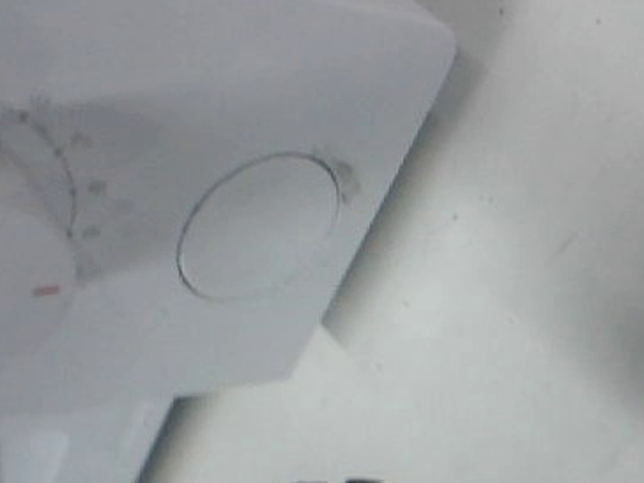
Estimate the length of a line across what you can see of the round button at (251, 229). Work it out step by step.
True size ~ 3.4 cm
Opposite edges: (179, 269), (335, 184)
Apparent size = sqrt((335 - 179)**2 + (269 - 184)**2) = 178 px
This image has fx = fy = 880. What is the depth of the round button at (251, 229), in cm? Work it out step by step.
Depth = focal length * true size / apparent size = 880 * 3.4 / 178 = 16.8 cm
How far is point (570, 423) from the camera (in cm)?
17.2
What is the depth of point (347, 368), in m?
0.221
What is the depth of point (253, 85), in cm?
14.5
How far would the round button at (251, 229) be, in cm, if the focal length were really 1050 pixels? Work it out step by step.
Depth = focal length * true size / apparent size = 1050 * 3.4 / 178 = 20.1 cm
